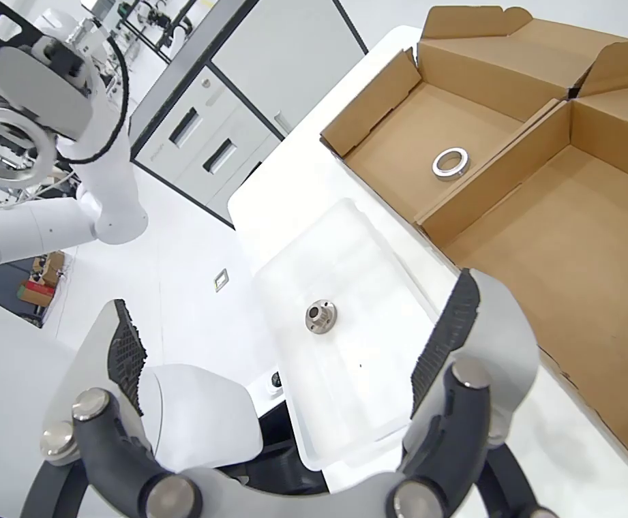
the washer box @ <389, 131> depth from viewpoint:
0.62 m
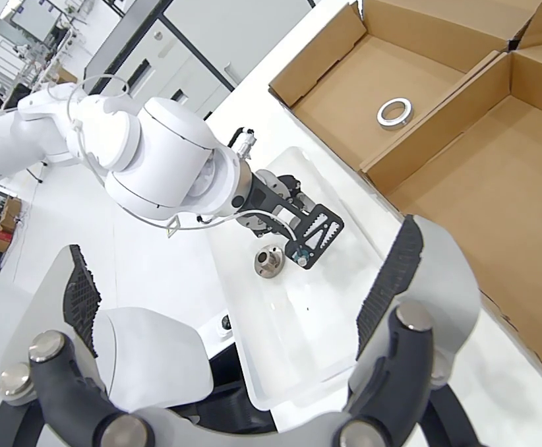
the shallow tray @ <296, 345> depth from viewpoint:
0.44 m
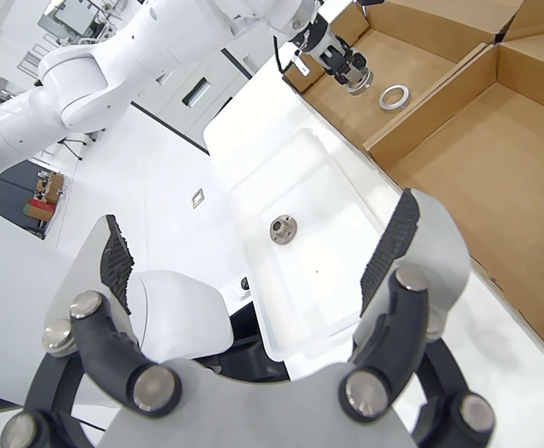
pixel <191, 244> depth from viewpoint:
2.16 m
